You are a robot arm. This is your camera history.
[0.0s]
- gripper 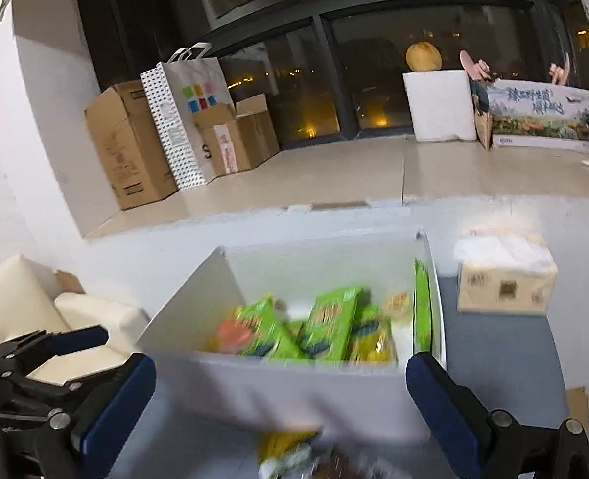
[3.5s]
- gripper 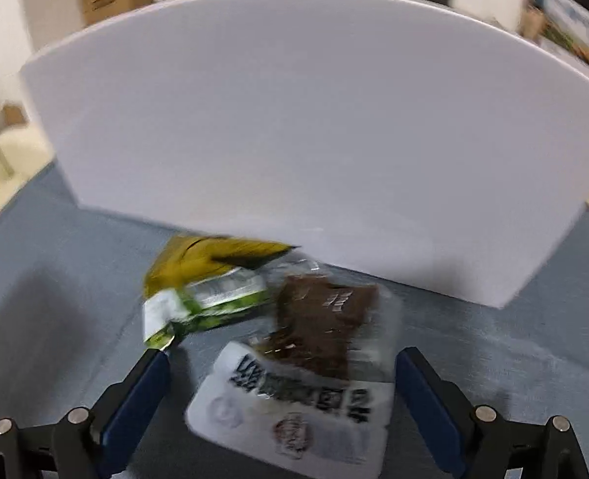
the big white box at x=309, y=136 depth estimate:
3.9 inches
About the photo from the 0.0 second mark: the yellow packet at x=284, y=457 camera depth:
8.3 inches
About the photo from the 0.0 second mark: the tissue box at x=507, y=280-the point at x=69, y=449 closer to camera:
The point at x=69, y=449
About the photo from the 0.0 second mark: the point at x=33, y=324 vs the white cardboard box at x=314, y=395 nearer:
The white cardboard box at x=314, y=395
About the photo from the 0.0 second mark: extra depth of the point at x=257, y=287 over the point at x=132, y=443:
7.1 inches
